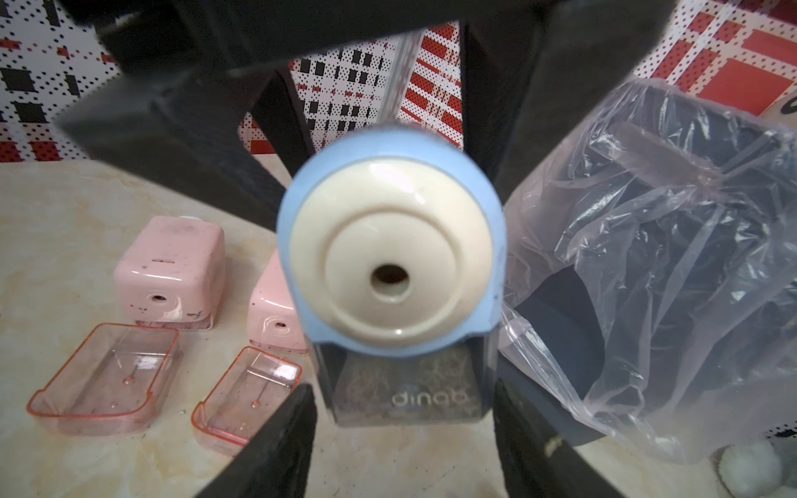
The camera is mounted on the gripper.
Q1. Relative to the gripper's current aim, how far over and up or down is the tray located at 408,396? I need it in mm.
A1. right by 2, up by 12

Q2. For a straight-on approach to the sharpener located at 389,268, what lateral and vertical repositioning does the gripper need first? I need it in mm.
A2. left by 3, up by 55

